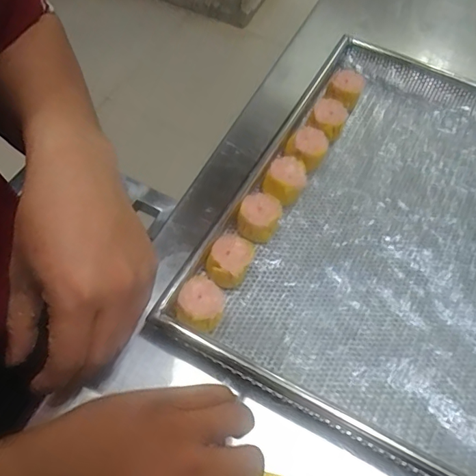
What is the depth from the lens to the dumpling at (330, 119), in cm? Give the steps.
Edge pixels: (322, 97), (332, 142)
Physical size across the line of sight ≈ 4.8 cm
Size in pixels = √((332 - 322)² + (142 - 97)²) = 46 px
Focal length ≈ 470 px
Distance = focal length × physical size / size in pixels = 470 × 4.8 / 46 = 49.0 cm
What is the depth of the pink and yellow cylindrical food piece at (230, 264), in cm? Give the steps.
Edge pixels: (240, 236), (216, 284)
Physical size across the line of sight ≈ 4.5 cm
Size in pixels = √((240 - 216)² + (284 - 236)²) = 54 px
Distance = focal length × physical size / size in pixels = 470 × 4.5 / 54 = 39.2 cm
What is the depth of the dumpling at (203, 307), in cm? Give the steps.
Edge pixels: (207, 276), (183, 323)
Physical size across the line of sight ≈ 4.1 cm
Size in pixels = √((207 - 183)² + (323 - 276)²) = 53 px
Distance = focal length × physical size / size in pixels = 470 × 4.1 / 53 = 36.4 cm
